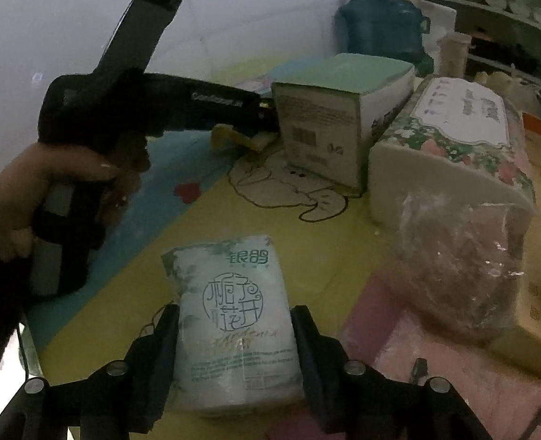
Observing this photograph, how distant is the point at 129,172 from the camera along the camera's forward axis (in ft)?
0.534

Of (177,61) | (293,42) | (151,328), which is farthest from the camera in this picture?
(293,42)

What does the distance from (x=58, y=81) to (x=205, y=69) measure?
41.1 cm

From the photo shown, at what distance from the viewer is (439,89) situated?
0.152 meters

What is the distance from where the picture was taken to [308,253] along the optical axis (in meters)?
0.153

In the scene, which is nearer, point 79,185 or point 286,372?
point 286,372

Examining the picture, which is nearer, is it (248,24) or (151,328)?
(151,328)

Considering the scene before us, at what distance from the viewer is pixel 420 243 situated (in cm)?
10.3

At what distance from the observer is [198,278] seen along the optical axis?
11.4 centimetres

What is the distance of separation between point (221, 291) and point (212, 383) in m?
0.036

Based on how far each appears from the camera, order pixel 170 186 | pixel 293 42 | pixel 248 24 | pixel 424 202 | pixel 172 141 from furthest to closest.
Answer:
pixel 293 42
pixel 248 24
pixel 172 141
pixel 170 186
pixel 424 202

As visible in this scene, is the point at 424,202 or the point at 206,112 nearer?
the point at 424,202

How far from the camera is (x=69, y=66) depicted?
0.903 ft

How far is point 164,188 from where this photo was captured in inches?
8.78

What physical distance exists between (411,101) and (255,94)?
9.4cm

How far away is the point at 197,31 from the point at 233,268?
46.9cm

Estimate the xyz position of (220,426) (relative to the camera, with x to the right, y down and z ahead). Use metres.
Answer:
(-0.018, 0.084, 0.096)

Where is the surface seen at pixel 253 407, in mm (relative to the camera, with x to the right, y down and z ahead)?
(-5, 66, 87)

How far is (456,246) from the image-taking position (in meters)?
0.090

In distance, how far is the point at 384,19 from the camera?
67.1 cm

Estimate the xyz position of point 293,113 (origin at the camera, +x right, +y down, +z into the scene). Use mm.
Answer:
(16, -67, 175)

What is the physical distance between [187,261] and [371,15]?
0.923m
